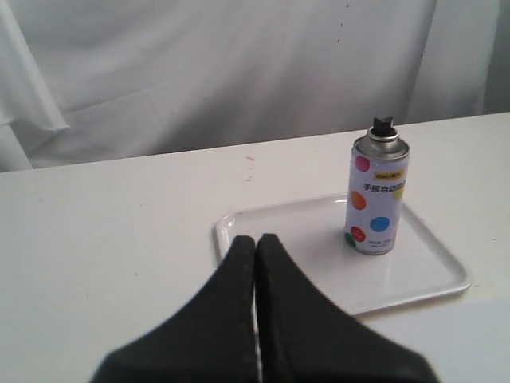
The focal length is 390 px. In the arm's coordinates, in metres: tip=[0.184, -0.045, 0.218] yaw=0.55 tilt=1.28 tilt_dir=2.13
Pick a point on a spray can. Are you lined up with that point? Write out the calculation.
Spray can: at (378, 199)
Spot straight below the gripper: below the image
Error right in the image ~ 0.131 m
Error up in the image ~ 0.253 m
Image right, in the arm's axes = (cos(yaw), sin(yaw)) = (cos(0.55), sin(0.55)) = (0.853, 0.523)
Image up, in the arm's axes = (-sin(yaw), cos(yaw)) = (-0.523, 0.853)
Move = error right * image right + error up * image up = 0.131 * (0.853, 0.523) + 0.253 * (-0.523, 0.853) = (-0.021, 0.284) m
Goal = tip + move = (0.184, -0.045) + (-0.021, 0.284) = (0.163, 0.239) m
Length of the move = sqrt((-0.021)**2 + 0.284**2) = 0.285 m
Lined up (within 0.02 m)? 0.285 >= 0.02, so no
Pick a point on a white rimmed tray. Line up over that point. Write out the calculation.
White rimmed tray: at (421, 268)
Spot straight below the gripper: below the image
Error right in the image ~ 0.183 m
Error up in the image ~ 0.221 m
Image right, in the arm's axes = (cos(yaw), sin(yaw)) = (cos(0.55), sin(0.55)) = (0.853, 0.523)
Image up, in the arm's axes = (-sin(yaw), cos(yaw)) = (-0.523, 0.853)
Move = error right * image right + error up * image up = 0.183 * (0.853, 0.523) + 0.221 * (-0.523, 0.853) = (0.041, 0.284) m
Goal = tip + move = (0.184, -0.045) + (0.041, 0.284) = (0.225, 0.239) m
Length of the move = sqrt(0.041**2 + 0.284**2) = 0.287 m
Already lined up (within 0.02 m)? 0.287 >= 0.02, so no
